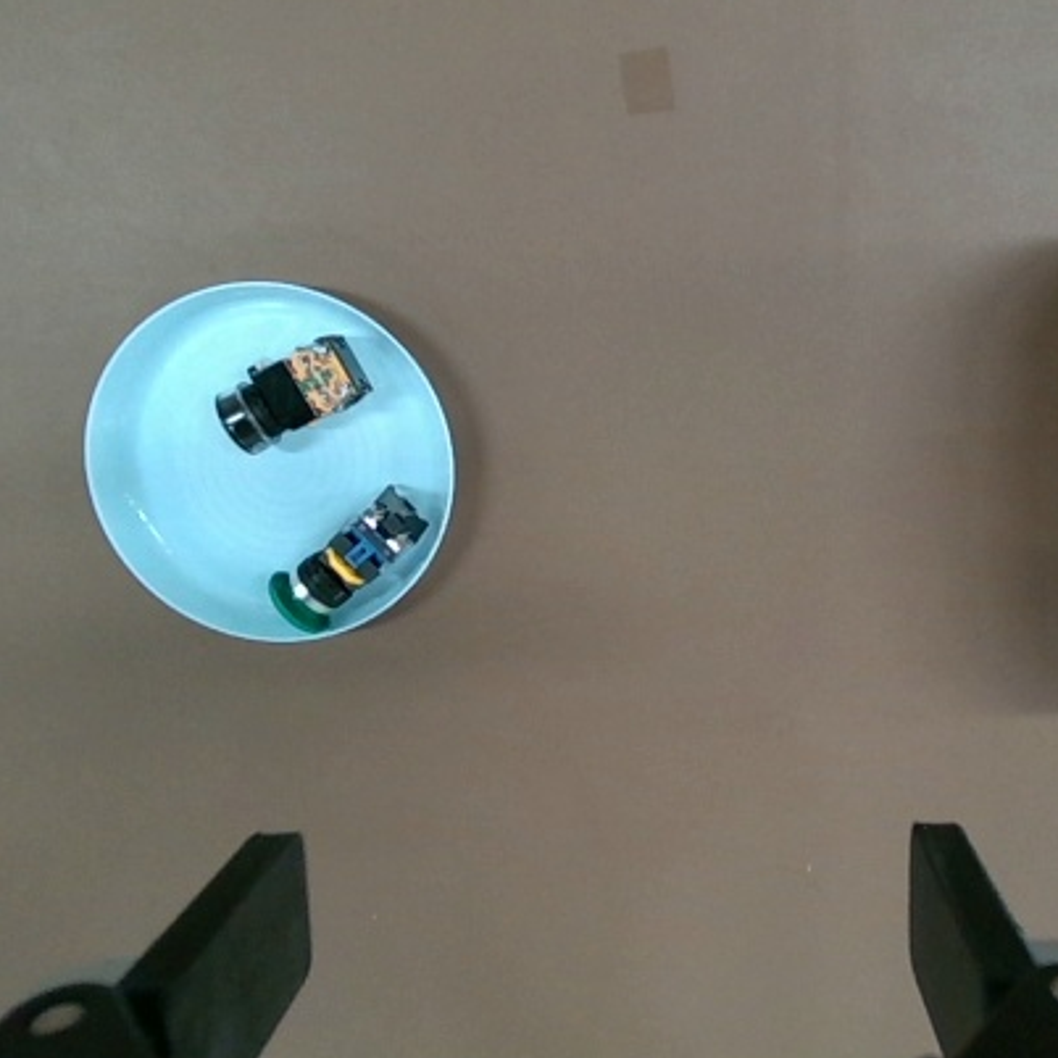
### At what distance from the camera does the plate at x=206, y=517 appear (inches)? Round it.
About 21in from the camera.

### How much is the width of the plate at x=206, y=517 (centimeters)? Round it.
I'd estimate 18cm.

